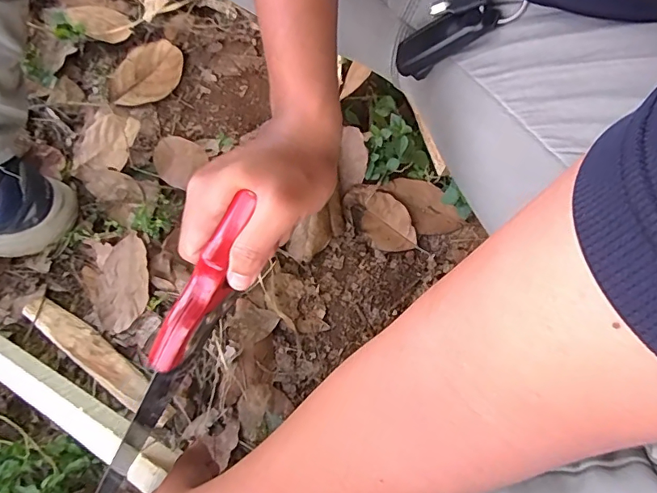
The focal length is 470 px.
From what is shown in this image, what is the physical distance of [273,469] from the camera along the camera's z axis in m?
0.26

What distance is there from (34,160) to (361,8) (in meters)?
0.47

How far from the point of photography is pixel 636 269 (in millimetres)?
119

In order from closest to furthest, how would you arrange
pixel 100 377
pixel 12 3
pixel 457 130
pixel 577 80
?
pixel 577 80 < pixel 457 130 < pixel 12 3 < pixel 100 377

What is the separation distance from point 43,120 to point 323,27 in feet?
1.65

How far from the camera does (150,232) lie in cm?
55.3

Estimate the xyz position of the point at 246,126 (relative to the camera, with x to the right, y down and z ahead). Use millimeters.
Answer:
(-113, -164, 645)

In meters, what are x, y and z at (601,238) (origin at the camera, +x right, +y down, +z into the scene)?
(0.075, -0.002, 0.129)

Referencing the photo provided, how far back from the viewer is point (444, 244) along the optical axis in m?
0.60

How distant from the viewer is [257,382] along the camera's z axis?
54.0 cm

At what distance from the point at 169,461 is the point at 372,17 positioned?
42.4 centimetres

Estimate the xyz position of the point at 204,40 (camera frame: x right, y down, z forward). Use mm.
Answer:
(-173, -287, 659)

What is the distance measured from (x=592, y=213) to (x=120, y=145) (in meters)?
0.59

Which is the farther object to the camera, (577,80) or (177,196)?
(177,196)

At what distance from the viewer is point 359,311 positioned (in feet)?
1.89

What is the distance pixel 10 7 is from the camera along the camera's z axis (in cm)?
42.5

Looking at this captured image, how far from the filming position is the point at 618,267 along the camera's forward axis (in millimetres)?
124

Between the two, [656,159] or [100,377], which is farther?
[100,377]

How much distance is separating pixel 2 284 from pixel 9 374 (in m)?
0.14

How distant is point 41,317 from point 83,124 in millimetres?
262

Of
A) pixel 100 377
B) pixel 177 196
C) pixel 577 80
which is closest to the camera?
pixel 577 80

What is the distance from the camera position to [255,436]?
0.51 m

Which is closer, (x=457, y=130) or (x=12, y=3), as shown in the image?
(x=457, y=130)
